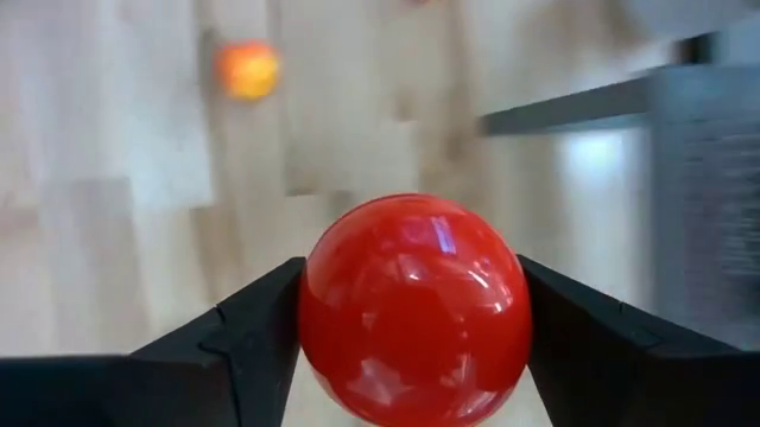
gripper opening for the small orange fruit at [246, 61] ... 3.2 centimetres
